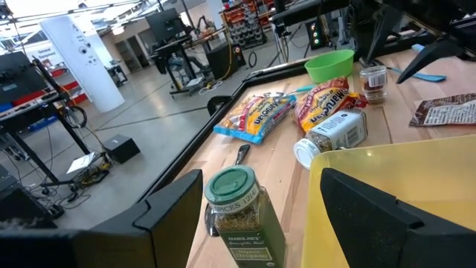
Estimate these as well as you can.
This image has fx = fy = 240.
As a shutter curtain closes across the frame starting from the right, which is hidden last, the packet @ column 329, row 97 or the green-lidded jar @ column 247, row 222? The green-lidded jar
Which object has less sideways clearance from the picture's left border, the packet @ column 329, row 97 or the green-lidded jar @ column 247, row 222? The green-lidded jar
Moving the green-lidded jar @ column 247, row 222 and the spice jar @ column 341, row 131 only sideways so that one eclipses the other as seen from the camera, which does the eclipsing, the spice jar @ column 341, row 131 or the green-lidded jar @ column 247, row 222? The green-lidded jar
